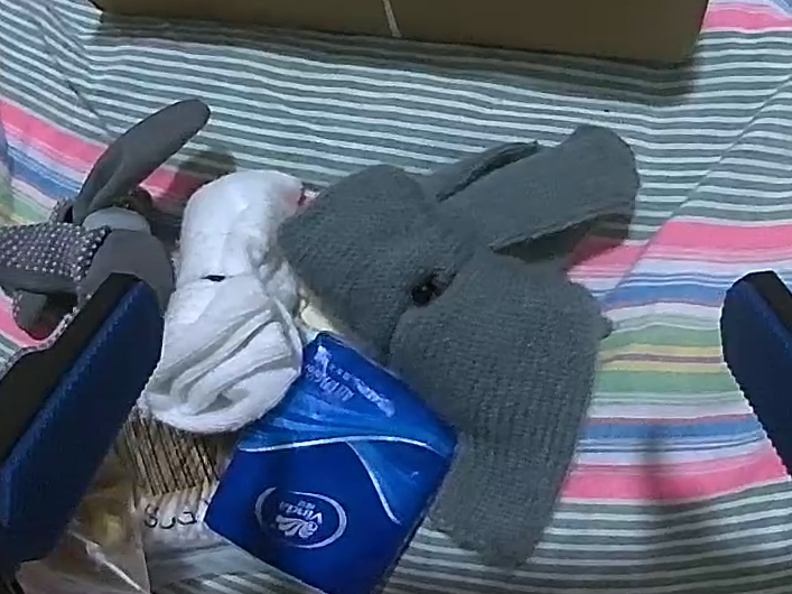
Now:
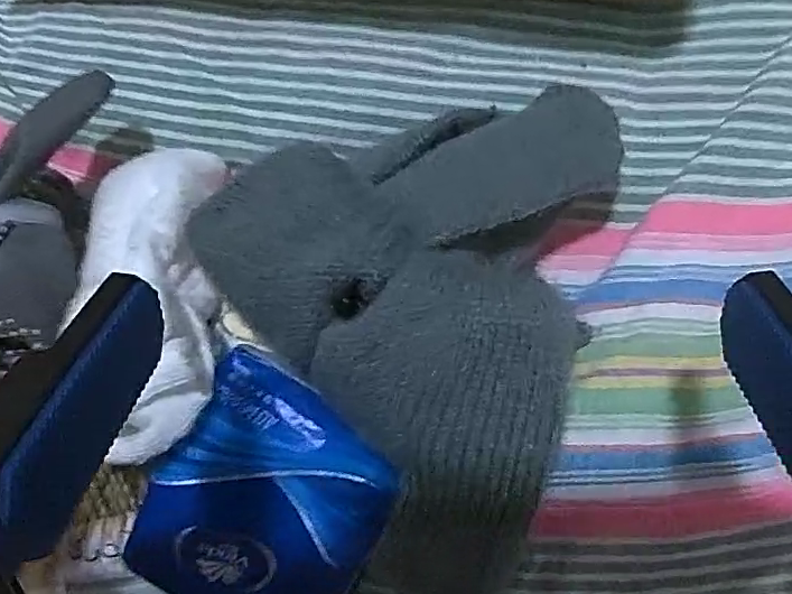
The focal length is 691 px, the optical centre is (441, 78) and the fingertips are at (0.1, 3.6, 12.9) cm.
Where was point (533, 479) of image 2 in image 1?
[568, 441]
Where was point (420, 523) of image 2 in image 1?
[474, 477]
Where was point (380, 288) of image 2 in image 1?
[450, 280]
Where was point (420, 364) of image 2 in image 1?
[483, 340]
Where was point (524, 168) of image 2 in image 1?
[560, 192]
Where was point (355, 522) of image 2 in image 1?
[415, 482]
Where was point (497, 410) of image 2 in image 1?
[542, 381]
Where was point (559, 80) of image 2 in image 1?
[587, 122]
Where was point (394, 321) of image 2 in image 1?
[462, 305]
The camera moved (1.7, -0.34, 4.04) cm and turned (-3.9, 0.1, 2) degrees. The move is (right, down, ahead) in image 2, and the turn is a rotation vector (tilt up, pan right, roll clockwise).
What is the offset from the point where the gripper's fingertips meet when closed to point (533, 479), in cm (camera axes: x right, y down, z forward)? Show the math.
Same point in image 1: (568, 441)
Lens distortion: large, but it has little effect on this depth
Without the rotation = (568, 441) rotated by (3.9, -0.1, -2) degrees = (574, 378)
Parallax in y = 378 - 479 = -101 px
Pixels from centre = 378 - 78 = 300 px
Depth = (focal length * move down - pixels from centre * move ahead) / parallax = (691 * (-0.34) - 300 * 4.04) / (-101) = (-234.94 - 1212) / (-101) = -1446.94 / (-101) = 14.3 cm
Right of the camera ~ 2.2 cm
Down from the camera ~ 9.5 cm
Offset = (right, down, depth) - fingertips = (2.2, 9.5, 14.3) - (0.1, 3.6, 12.9) = (2.1, 5.9, 1.4) cm
Between the fingers? no
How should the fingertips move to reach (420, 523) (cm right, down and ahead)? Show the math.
Same point in image 1: (474, 477)
Lens distortion: too large to triangulate
Depth by eye ~ 13.5 cm
Right of the camera ~ -0.5 cm
Down from the camera ~ 10.3 cm
Offset = (right, down, depth) - fingertips = (-0.5, 10.3, 13.5) - (0.1, 3.6, 12.9) = (-0.6, 6.7, 0.6) cm
Between the fingers? no
